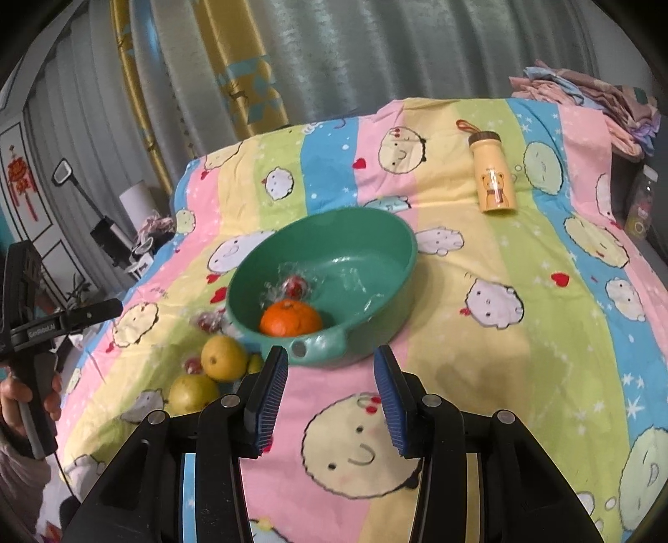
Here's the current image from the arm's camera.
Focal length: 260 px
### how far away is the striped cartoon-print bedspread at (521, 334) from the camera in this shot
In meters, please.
Close to 0.197 meters.

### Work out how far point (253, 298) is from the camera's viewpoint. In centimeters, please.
Its depth is about 29.4 centimeters.

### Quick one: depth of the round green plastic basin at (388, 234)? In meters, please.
0.297 meters or so.

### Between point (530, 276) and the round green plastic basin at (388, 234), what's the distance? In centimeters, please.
roughly 19.0 centimeters

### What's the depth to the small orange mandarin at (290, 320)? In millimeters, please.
Maybe 240 millimeters.

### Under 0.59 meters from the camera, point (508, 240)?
Yes.

